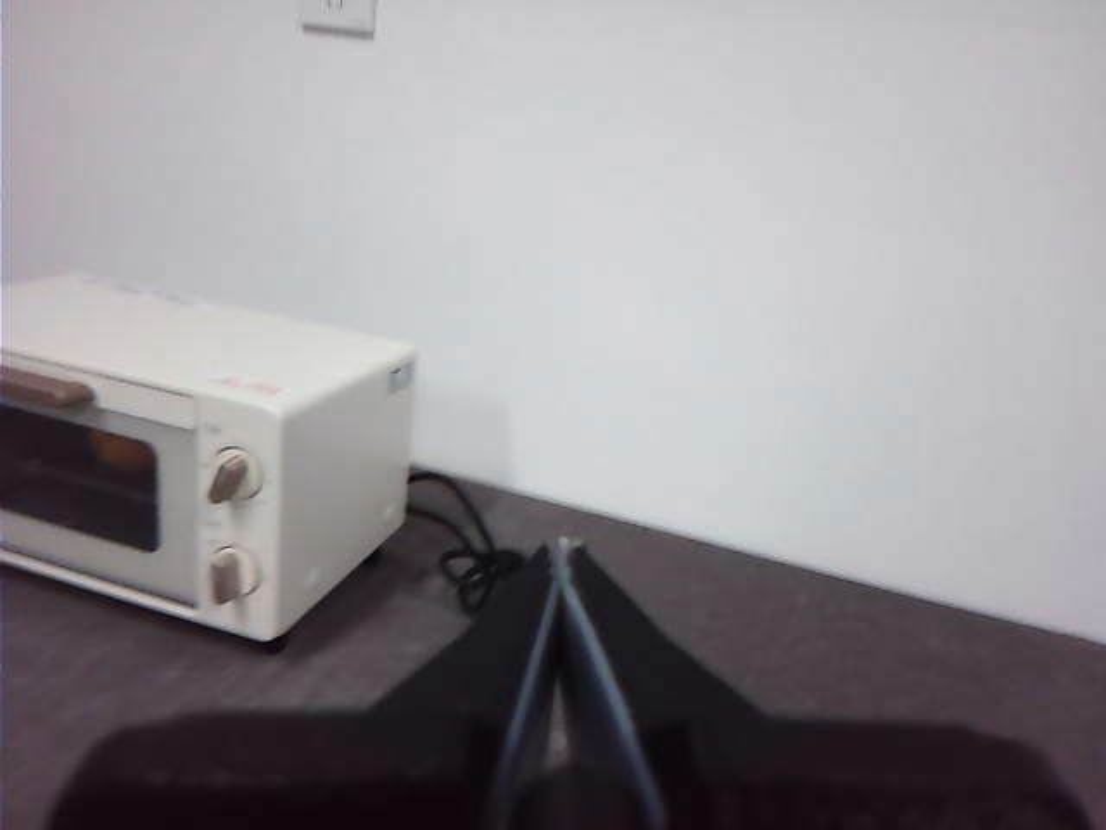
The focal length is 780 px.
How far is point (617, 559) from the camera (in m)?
0.797
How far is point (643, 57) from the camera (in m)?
0.753
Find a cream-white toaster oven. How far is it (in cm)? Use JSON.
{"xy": [204, 457], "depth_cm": 52.5}
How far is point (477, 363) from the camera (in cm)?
88.8
